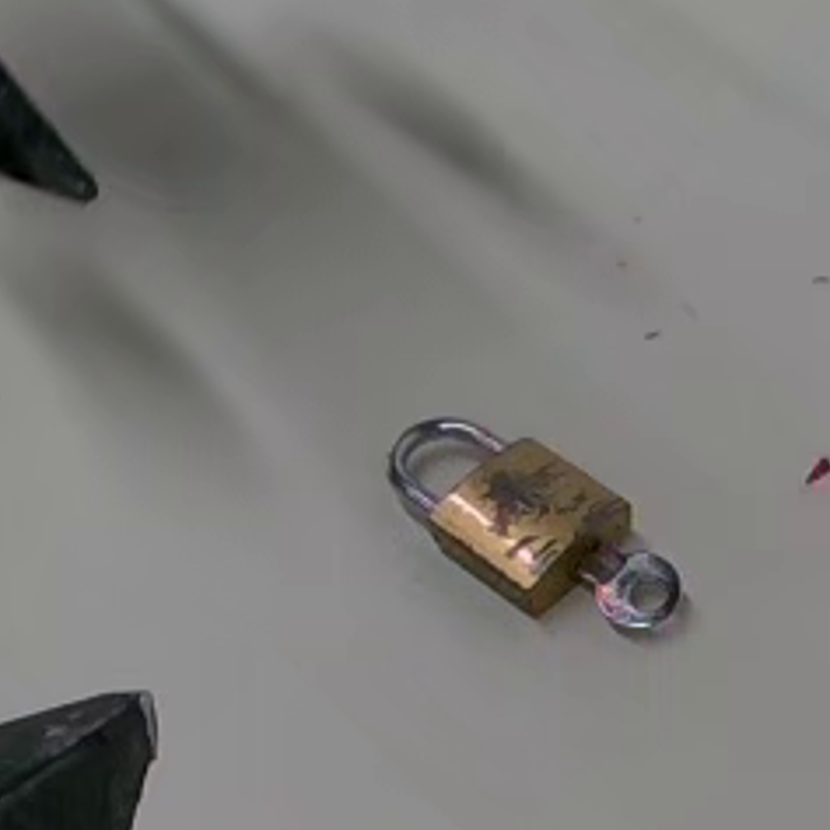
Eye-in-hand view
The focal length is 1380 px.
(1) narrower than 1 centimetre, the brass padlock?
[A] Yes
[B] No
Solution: [B]
